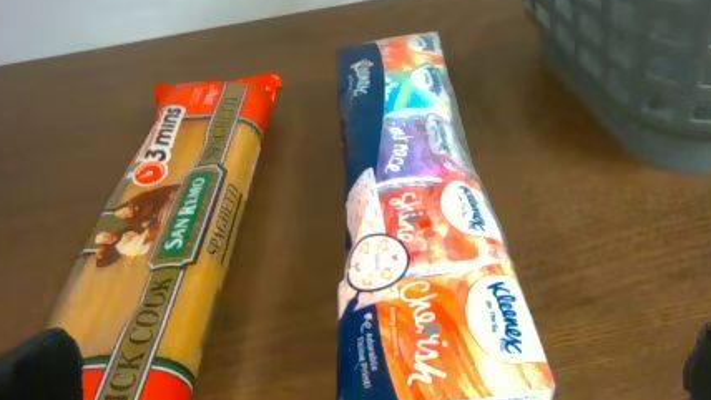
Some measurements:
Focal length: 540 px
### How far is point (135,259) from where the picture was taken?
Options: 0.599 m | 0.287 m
0.287 m

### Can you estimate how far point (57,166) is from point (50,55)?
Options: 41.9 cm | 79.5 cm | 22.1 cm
22.1 cm

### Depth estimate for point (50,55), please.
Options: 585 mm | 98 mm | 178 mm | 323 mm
585 mm

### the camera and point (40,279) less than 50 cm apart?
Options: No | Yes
Yes

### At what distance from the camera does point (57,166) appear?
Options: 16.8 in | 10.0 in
16.8 in

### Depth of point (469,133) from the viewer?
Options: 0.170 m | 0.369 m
0.369 m

